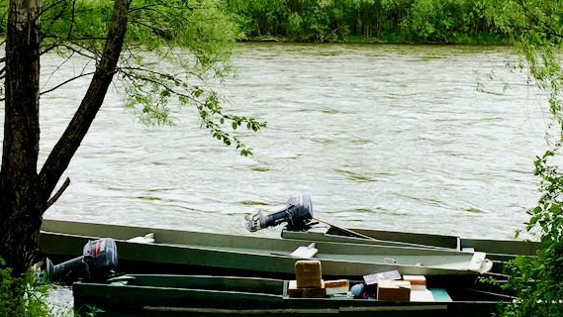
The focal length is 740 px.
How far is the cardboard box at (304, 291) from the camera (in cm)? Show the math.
Endpoints: (287, 289), (325, 291)
Actual size ~ 40.0 cm
Size in pixels = sqrt((325 - 287)**2 + (291 - 289)**2) = 38 px
Depth = focal length * actual size / size in pixels = 740 * 40.0 / 38 = 778.9 cm
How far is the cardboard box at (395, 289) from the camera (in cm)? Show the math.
Endpoints: (376, 290), (411, 291)
Actual size ~ 35.3 cm
Size in pixels = sqrt((411 - 376)**2 + (291 - 290)**2) = 35 px
Depth = focal length * actual size / size in pixels = 740 * 35.3 / 35 = 746.3 cm
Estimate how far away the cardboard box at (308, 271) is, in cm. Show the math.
Endpoints: (308, 259), (308, 287)
Actual size ~ 30.0 cm
Size in pixels = 287 - 259 = 28 px
Depth = focal length * actual size / size in pixels = 740 * 30.0 / 28 = 792.9 cm
